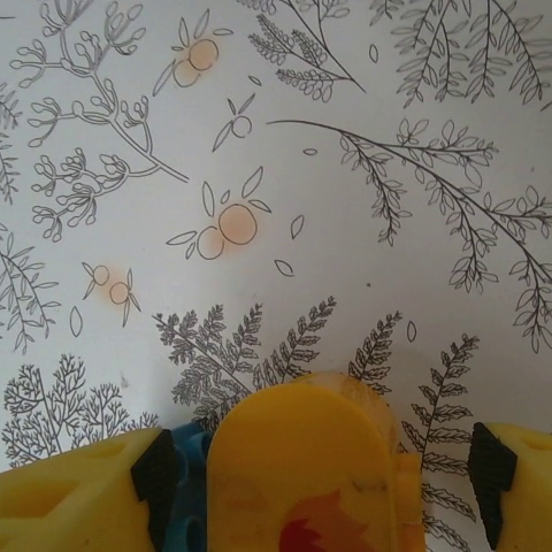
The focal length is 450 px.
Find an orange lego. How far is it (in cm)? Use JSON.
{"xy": [307, 474], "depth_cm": 8.7}
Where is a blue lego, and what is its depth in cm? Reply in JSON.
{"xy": [184, 534], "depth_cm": 9.8}
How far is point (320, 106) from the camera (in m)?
0.131
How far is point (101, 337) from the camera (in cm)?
13.8
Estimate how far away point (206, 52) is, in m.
0.142
